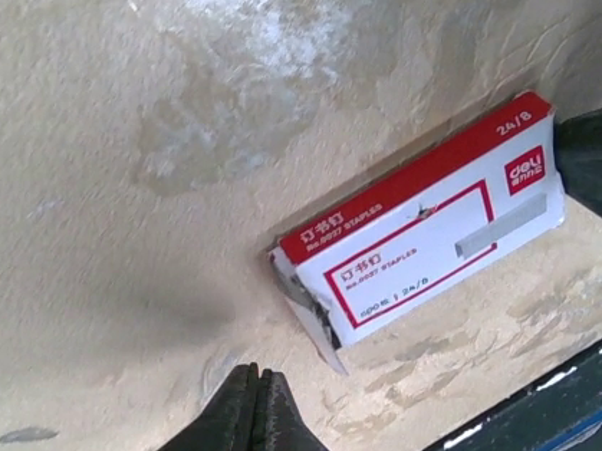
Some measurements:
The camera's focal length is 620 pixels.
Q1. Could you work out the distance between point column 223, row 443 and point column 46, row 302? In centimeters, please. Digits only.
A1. 5.9

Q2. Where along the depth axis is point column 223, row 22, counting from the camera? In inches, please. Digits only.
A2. 4.3

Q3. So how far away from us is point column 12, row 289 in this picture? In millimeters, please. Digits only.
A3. 124

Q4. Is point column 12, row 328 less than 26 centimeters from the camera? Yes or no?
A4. yes

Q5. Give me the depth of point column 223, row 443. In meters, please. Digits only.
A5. 0.093

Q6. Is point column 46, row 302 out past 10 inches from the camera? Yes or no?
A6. no

